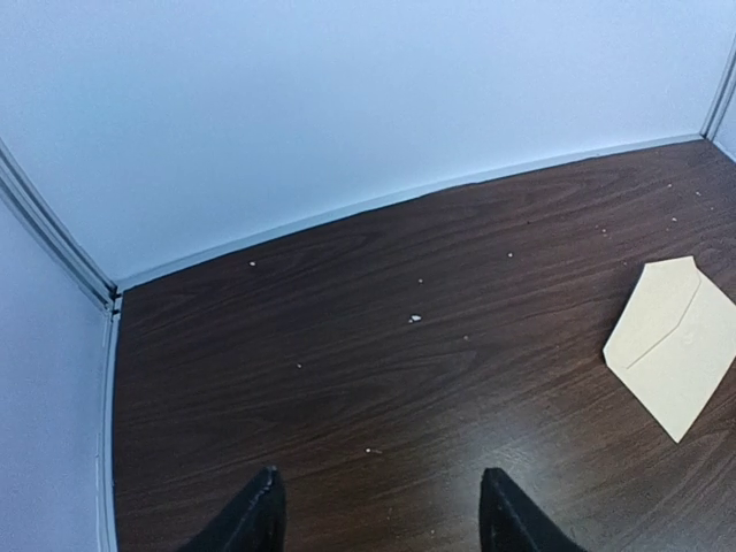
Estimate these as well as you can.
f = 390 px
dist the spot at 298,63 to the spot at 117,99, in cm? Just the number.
20.4

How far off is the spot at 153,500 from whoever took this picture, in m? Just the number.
0.296

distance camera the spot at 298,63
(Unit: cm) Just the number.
36.4

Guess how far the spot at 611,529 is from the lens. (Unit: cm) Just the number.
24.4

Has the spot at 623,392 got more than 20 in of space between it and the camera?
no

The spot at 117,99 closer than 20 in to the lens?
yes

